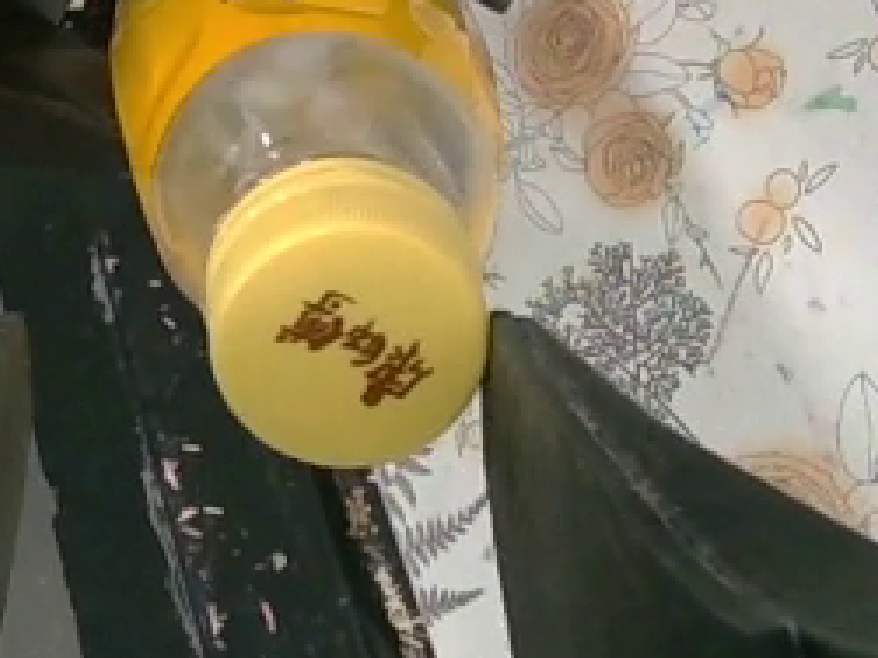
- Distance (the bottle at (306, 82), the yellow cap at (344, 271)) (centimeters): 4
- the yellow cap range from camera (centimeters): 14
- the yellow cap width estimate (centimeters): 3
